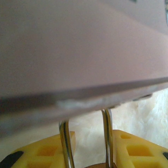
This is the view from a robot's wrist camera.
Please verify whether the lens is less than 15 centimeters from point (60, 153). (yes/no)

yes

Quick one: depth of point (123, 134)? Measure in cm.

8.0 centimeters

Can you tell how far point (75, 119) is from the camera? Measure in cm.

12.4 centimeters

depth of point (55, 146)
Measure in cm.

7.2 centimeters

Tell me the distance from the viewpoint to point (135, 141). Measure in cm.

7.1 centimeters

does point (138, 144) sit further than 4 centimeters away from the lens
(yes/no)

yes

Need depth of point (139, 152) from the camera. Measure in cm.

7.0 centimeters

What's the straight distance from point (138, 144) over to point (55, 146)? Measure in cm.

4.3 centimeters

